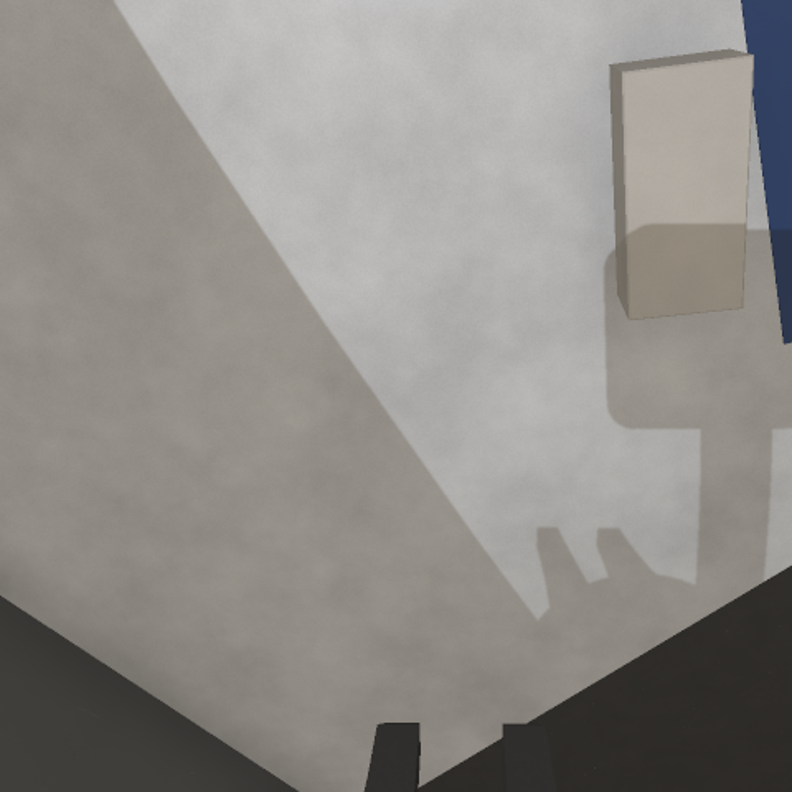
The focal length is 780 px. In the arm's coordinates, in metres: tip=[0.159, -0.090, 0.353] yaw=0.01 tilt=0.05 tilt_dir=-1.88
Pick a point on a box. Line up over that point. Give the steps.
Box: at (680, 182)
Spot straight below the gripper: (473, 255)
Gap right in the picture ≈ 0.080 m
Gap up in the picture ≈ 0.040 m
Picture right, in the arm's axes = (cos(yaw), sin(yaw)) = (cos(0.01), sin(0.01)) = (1.000, 0.010)
Picture up, in the arm's axes = (-sin(yaw), cos(yaw)) = (-0.010, 1.000)
Move = gap right · picture right + gap up · picture up = 0.080 · (1.000, 0.010) + 0.040 · (-0.010, 1.000) = (0.080, 0.041) m
Target = tip + move = (0.159, -0.090) + (0.080, 0.041) = (0.239, -0.049) m
Distance to move = √(0.080² + 0.041²) = 0.090 m
Lined up to begin with (within 0.02 m)? 0.090 ≥ 0.02, so no
